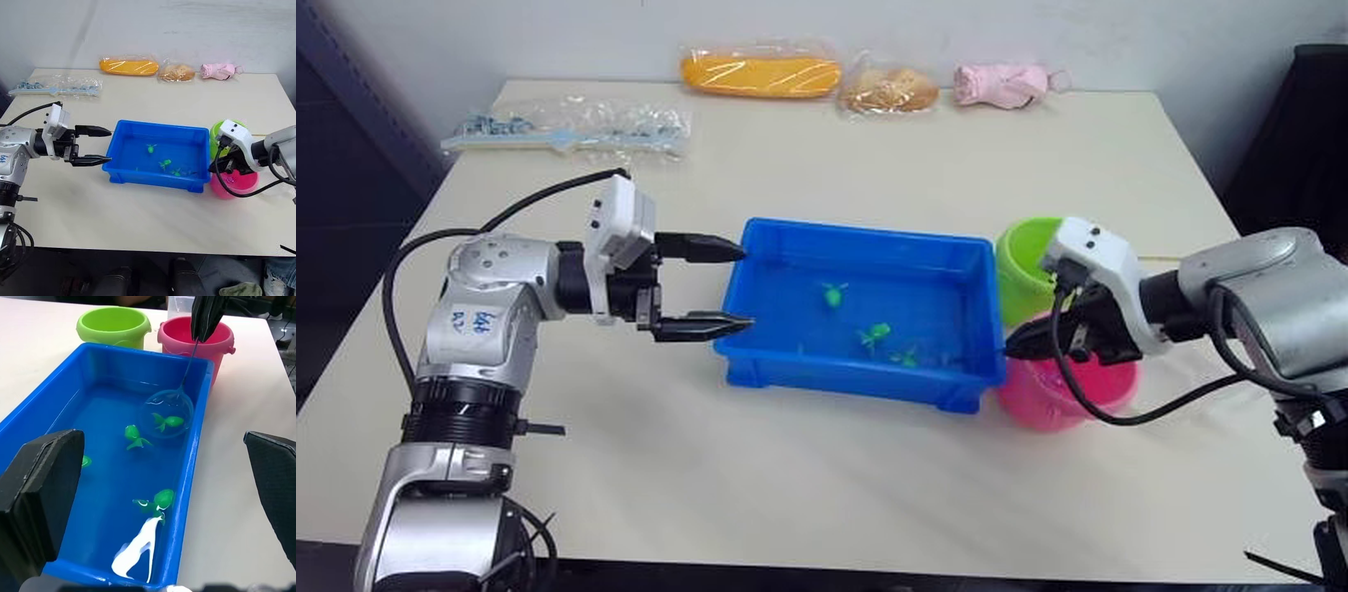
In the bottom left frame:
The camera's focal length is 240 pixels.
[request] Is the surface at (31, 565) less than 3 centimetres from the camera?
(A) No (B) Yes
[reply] A
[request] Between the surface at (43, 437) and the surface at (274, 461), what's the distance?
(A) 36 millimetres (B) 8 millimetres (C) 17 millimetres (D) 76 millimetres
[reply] D
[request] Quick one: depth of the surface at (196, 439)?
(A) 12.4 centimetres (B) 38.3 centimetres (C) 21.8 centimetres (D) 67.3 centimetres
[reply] C
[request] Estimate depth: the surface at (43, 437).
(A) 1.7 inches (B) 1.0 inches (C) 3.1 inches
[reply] C
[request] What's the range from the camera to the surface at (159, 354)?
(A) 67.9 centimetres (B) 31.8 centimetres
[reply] B
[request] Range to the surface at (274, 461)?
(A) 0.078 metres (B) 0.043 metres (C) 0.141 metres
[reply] A
